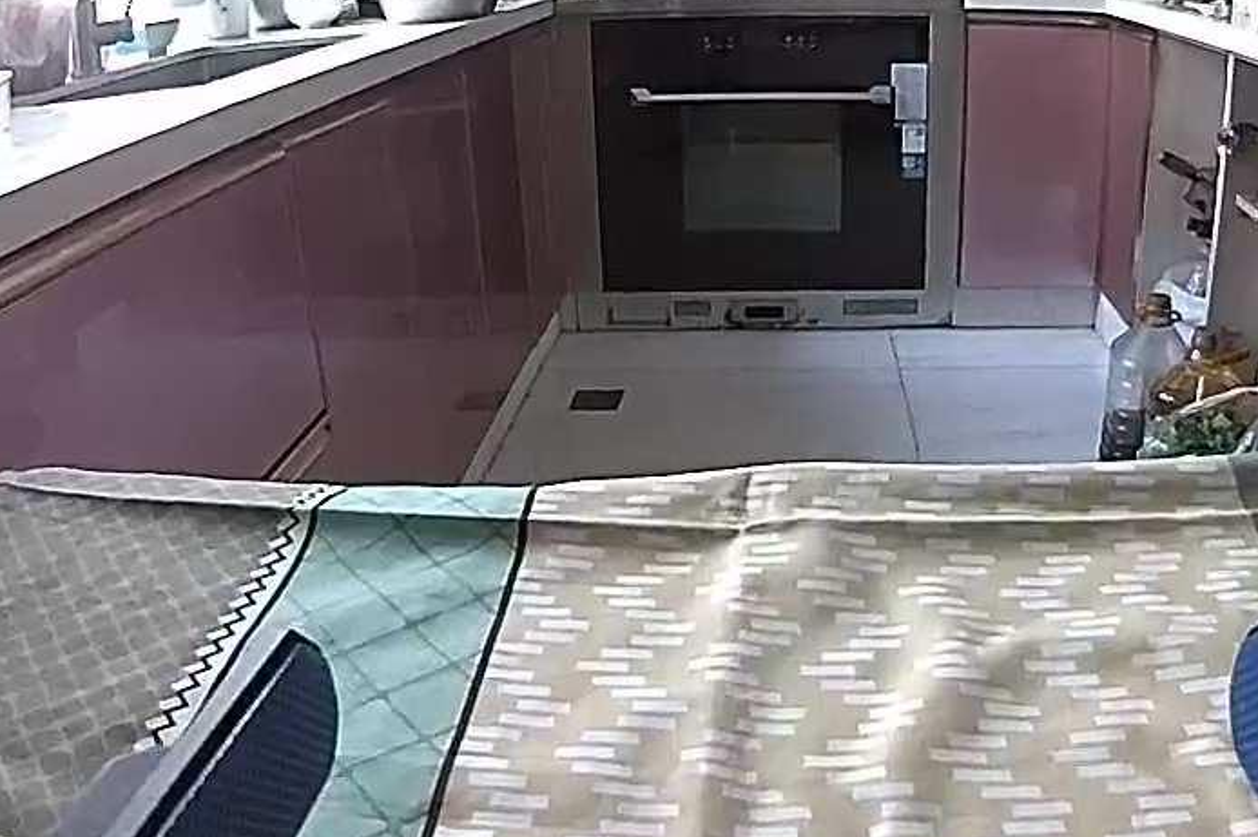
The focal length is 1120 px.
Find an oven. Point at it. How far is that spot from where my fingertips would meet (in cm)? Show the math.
Where the fingertips would meet: pixel (780, 609), depth: about 13.1 cm
Oven: pixel (773, 140), depth: about 249.8 cm
Forward = object depth - fingertip depth = 249.8 - 13.1 = 236.7 cm
Right of the fingertips: about -2.0 cm
Down from the fingertips: about -43.4 cm
Straight-line distance = sqrt(forward^2 + right^2 + down^2) = sqrt(236.7^2 + (-2.0)^2 + (-43.4)^2) = 240.7 cm
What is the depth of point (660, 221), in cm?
256.2
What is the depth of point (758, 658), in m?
0.335
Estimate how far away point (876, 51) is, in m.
2.417
